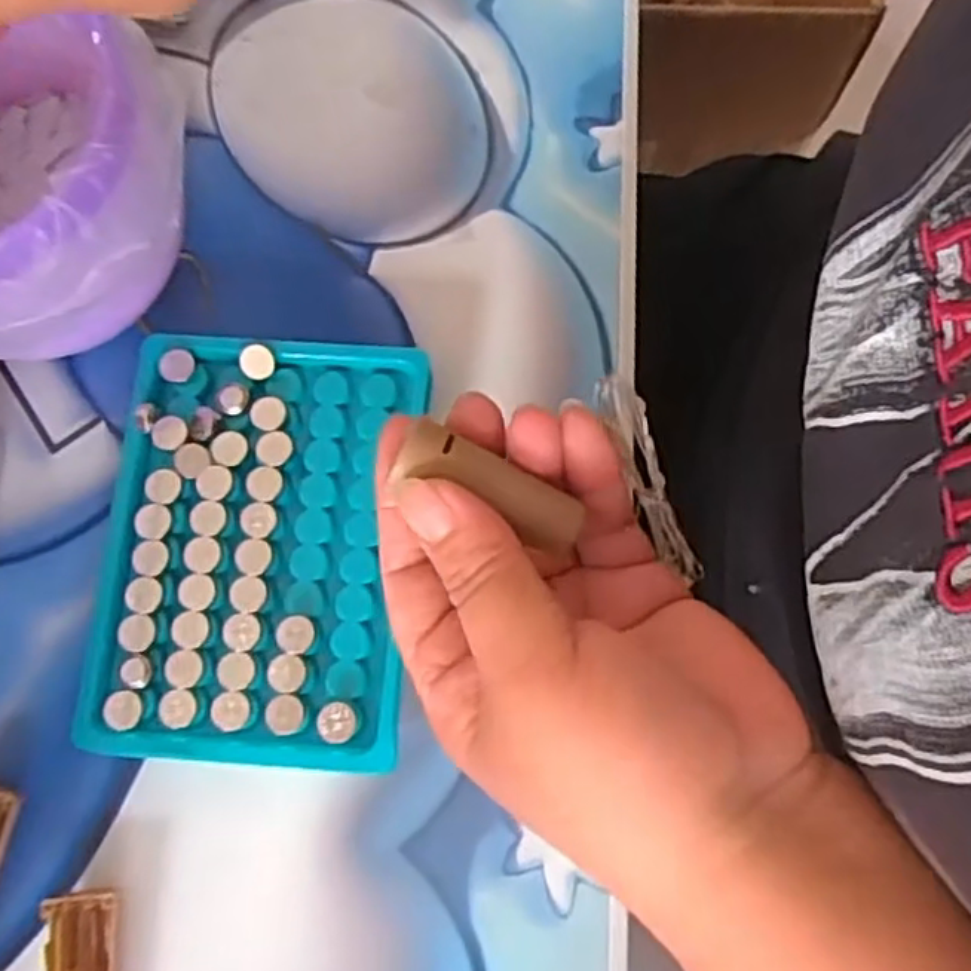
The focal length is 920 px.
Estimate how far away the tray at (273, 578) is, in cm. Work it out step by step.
Edges: (270, 342), (233, 764)
True span: about 13.5 cm
Apparent span = sqrt((270 - 233)^2 + (764 - 342)^2) = 424 px
Distance from the camera = focal length * true span / apparent span = 920 * 13.5 / 424 = 29.3 cm
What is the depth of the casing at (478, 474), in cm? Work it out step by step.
Edges: (401, 445), (582, 528)
True span: about 5.0 cm
Apparent span = sqrt((582 - 401)^2 + (528 - 445)^2) = 199 px
Distance from the camera = focal length * true span / apparent span = 920 * 5.0 / 199 = 23.1 cm
